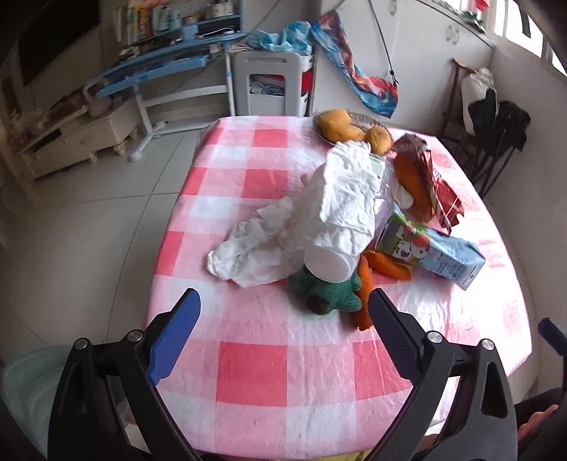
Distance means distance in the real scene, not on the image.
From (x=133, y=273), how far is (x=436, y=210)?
0.841 meters

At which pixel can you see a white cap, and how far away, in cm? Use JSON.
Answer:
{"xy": [328, 265], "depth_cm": 15.4}

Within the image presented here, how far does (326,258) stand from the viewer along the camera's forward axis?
0.151 metres

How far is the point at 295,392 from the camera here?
13.7cm

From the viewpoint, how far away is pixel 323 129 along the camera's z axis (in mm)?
324

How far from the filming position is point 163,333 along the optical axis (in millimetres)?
71

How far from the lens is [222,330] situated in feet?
0.546

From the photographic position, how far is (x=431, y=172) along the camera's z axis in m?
0.205

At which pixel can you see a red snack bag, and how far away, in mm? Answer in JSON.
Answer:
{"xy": [431, 181], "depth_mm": 207}

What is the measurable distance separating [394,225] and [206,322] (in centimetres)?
18.8

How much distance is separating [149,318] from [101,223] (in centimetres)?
92.8

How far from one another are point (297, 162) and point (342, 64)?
2.978 ft

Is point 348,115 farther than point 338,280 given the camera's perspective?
Yes

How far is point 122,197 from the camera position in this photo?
84.4 cm

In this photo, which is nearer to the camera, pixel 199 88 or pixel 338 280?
pixel 338 280

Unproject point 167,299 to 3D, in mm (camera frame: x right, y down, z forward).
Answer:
(-107, 64, 177)

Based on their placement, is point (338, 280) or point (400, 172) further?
point (400, 172)

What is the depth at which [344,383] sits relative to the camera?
0.462 ft

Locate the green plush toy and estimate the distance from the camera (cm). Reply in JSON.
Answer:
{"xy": [325, 293], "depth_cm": 16.7}

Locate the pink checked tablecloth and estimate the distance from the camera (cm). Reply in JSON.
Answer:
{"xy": [255, 368], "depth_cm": 14.9}

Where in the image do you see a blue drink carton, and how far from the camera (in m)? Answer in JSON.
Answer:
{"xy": [442, 253], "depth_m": 0.162}

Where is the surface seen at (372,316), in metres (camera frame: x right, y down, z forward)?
(0.049, 0.046, 0.105)

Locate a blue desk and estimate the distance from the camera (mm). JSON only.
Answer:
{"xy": [160, 66], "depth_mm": 587}
